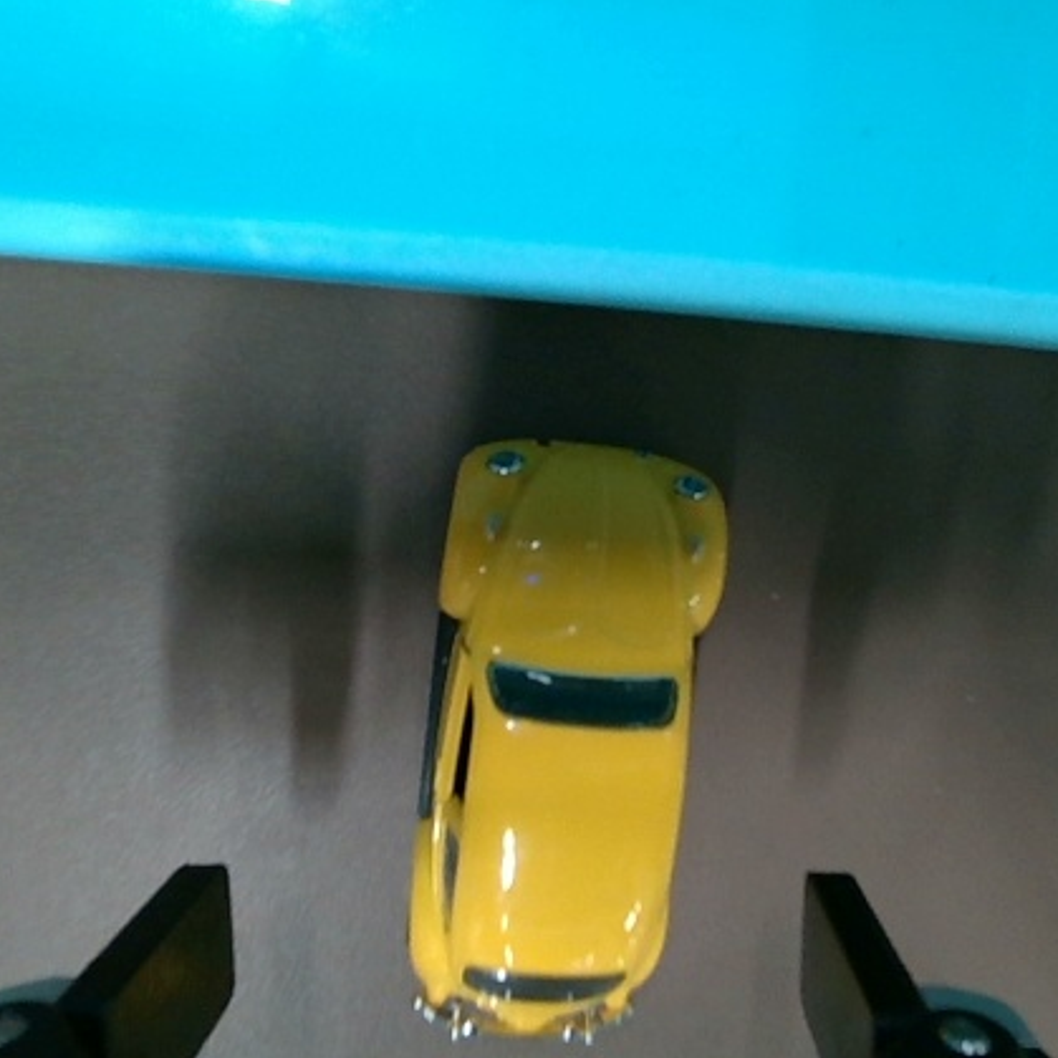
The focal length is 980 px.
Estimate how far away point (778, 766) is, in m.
0.194
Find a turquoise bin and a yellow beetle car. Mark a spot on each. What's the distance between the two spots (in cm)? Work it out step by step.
Turquoise bin: at (587, 107), depth ≈ 17.1 cm
Yellow beetle car: at (559, 733), depth ≈ 14.1 cm
Difference across the image ≈ 10.4 cm
Depth difference = 17.1 − 14.1 = 3.0 cm
Straight-line distance = √(difference across the image² + depth difference²) = √(10.4² + 3.0²) = 10.8 cm
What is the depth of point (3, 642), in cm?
17.2
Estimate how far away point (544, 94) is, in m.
0.170
